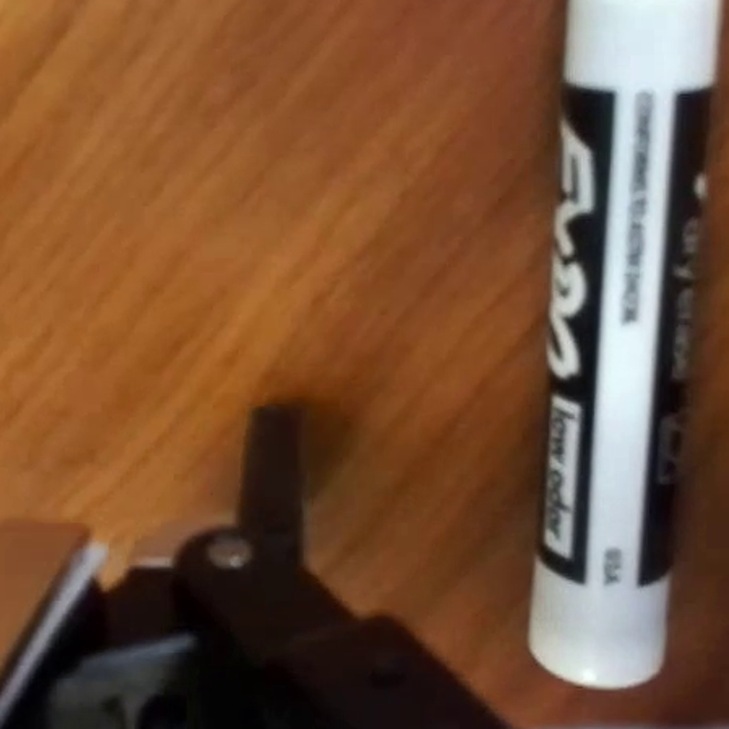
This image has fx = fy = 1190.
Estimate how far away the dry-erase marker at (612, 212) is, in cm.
13.2
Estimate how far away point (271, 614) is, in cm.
10.8
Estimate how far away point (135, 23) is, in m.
0.144
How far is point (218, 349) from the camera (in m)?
0.158
